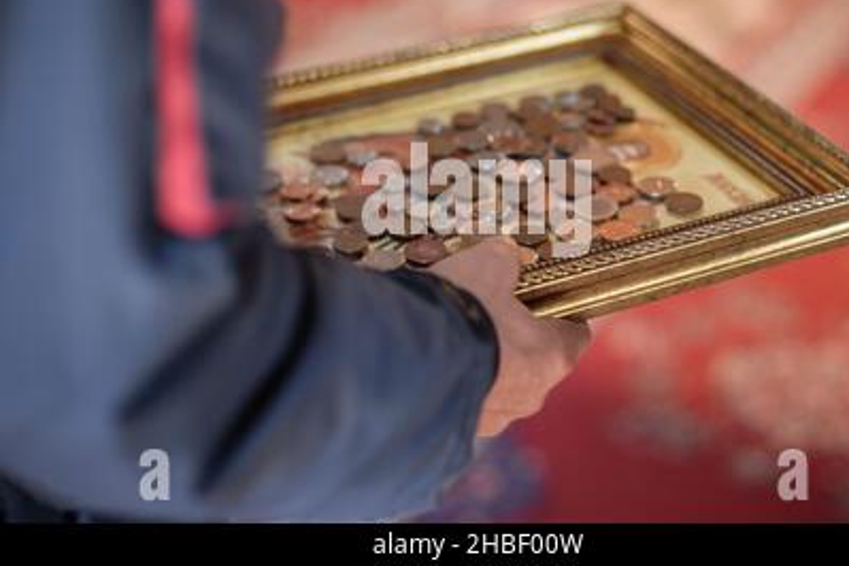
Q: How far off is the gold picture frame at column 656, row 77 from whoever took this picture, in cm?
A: 118.7
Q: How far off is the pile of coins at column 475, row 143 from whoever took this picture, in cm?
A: 111.4
